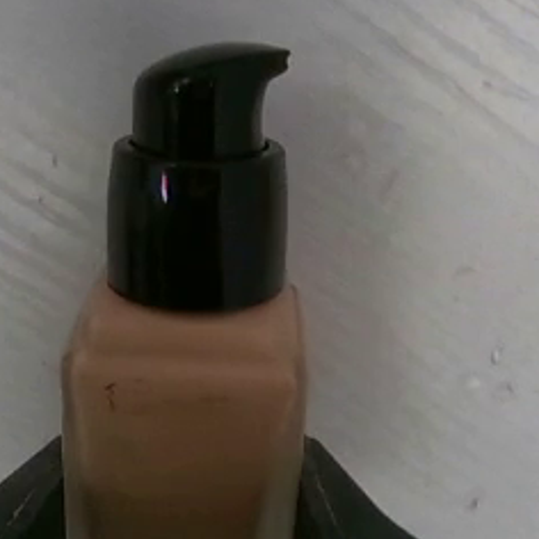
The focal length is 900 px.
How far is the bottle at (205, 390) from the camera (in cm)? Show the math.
Actual span ≈ 3.0 cm
Edge pixels: (65, 390), (304, 390)
Apparent span = 304 − 65 = 239 px
Distance from the camera = focal length × actual span ÷ apparent span = 900 × 3.0 ÷ 239 = 11.3 cm
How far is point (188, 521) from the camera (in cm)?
12.0
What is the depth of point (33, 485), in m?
0.12
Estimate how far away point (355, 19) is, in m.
0.13
